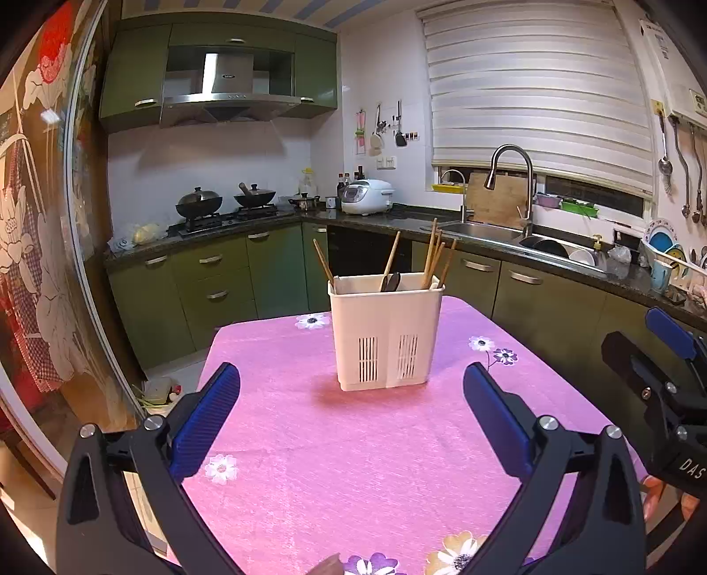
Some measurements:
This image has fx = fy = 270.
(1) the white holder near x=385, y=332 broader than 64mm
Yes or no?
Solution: Yes
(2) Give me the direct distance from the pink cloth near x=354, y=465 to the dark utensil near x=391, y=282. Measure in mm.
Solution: Around 228mm
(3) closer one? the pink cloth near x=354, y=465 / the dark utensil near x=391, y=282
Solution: The pink cloth
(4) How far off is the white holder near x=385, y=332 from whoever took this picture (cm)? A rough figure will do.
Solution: Around 34cm
